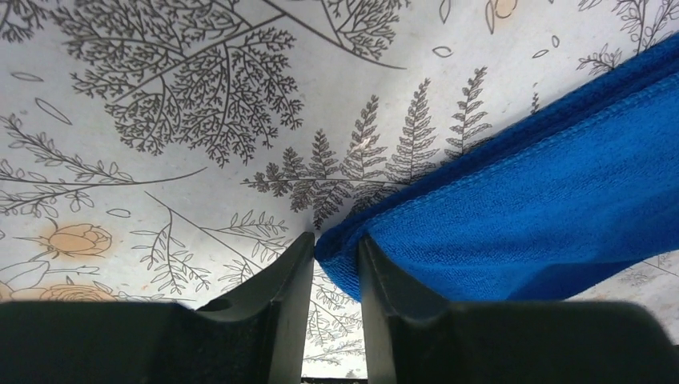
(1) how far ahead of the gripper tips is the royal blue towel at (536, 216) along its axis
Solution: 0.5 in
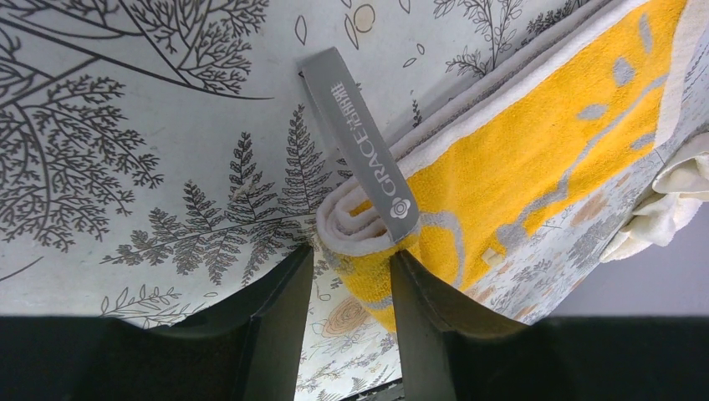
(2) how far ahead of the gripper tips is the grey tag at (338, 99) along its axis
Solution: 0.4 in
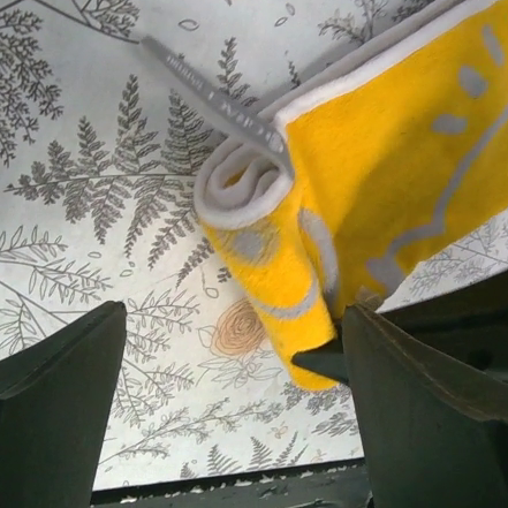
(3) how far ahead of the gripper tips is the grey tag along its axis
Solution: 2.8 in
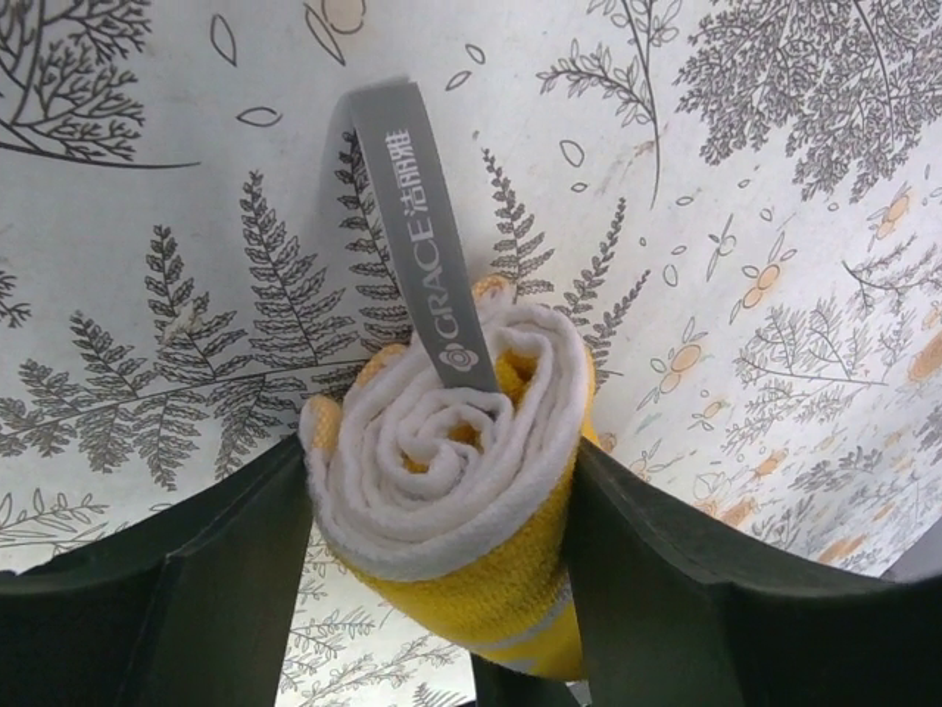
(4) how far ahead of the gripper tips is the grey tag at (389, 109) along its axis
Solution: 0.9 in
